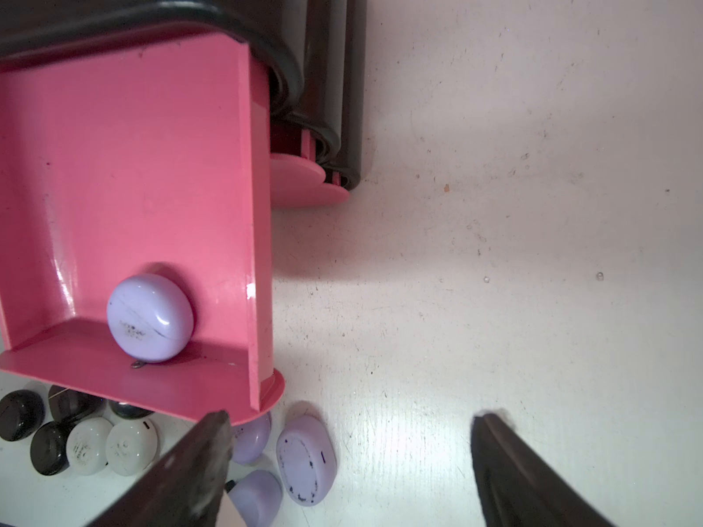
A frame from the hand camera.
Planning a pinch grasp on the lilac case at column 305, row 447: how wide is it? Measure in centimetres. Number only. 4.4
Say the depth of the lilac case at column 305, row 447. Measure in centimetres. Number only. 23.7
